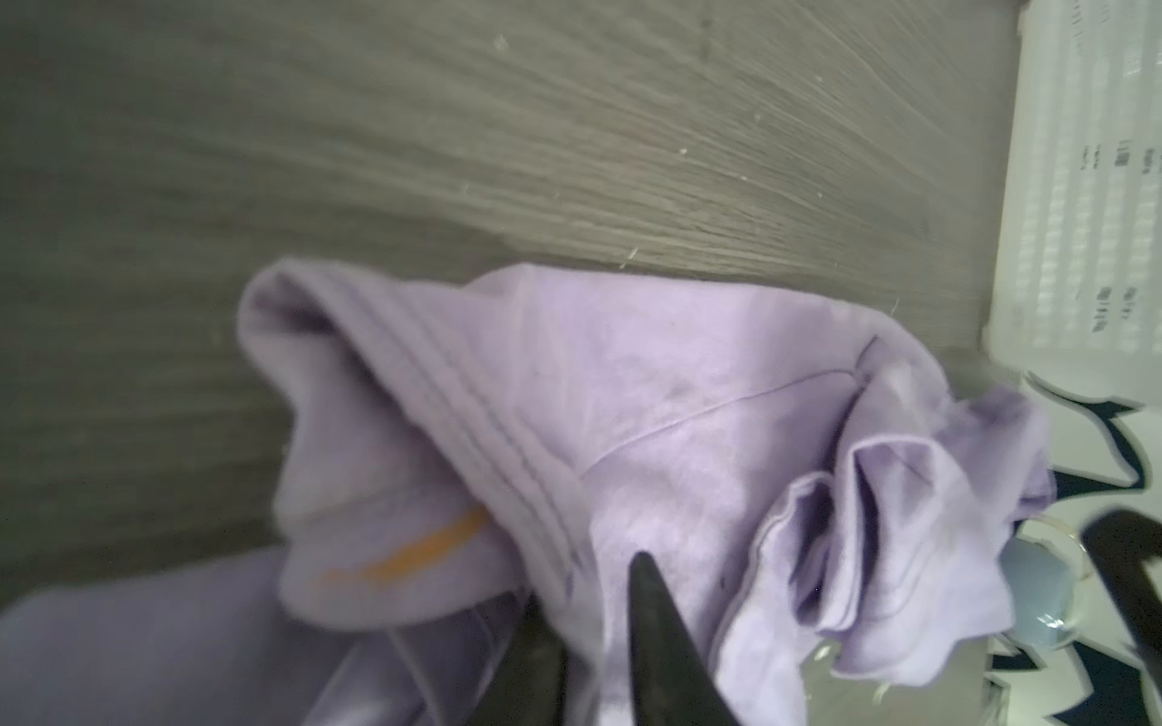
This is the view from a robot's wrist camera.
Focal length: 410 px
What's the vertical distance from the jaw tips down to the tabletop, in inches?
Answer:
1.2 inches
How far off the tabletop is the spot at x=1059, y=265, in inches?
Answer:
1.6 inches
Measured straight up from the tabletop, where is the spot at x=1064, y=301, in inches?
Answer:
1.8 inches
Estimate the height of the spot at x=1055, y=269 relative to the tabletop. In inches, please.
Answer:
1.6 inches
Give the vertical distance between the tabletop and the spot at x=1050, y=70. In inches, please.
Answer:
1.0 inches
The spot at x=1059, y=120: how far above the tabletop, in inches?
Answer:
1.3 inches
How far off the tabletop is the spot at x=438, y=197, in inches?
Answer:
0.0 inches
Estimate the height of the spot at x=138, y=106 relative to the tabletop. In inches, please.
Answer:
0.0 inches
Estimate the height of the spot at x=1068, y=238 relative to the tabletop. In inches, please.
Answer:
1.8 inches
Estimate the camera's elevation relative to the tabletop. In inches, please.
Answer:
4.1 inches
